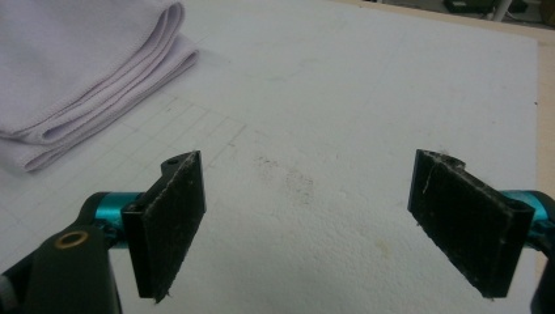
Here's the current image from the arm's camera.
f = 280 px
Operator: does the camera sit more than 200 mm from point (161, 189)
Options: No | Yes
Robot: No
Operator: does the camera sit more than 300 mm from point (335, 258)
Options: No | Yes
Robot: No
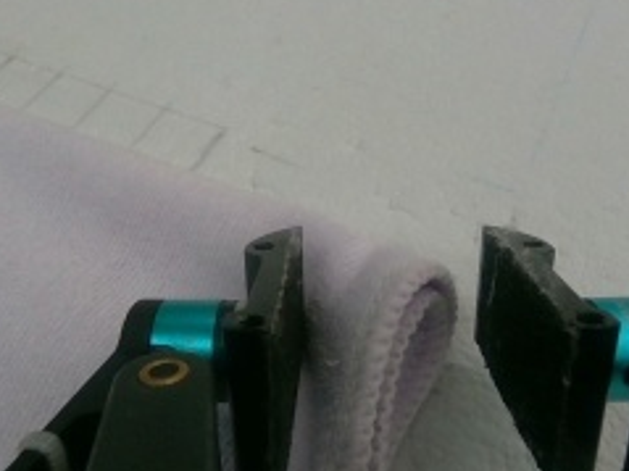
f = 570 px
Operator: does the camera sit more than 60 mm from point (351, 261)
Options: Yes | No
Robot: Yes
Operator: does the camera sit more than 50 mm from point (182, 290)
Options: No | Yes
Robot: Yes
